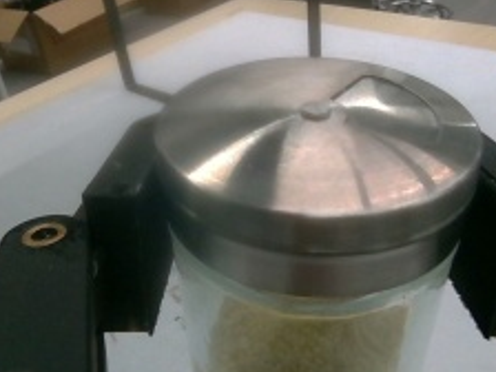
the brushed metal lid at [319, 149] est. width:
4.7 centimeters.
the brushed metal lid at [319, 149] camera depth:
7.2 centimeters.
